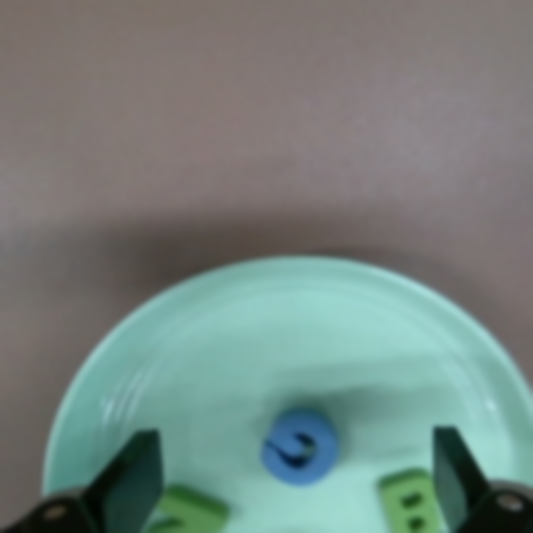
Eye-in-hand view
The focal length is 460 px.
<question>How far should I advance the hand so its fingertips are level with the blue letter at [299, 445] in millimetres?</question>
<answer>25 mm</answer>
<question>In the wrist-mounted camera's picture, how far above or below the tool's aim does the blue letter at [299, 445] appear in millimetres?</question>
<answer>down 17 mm</answer>
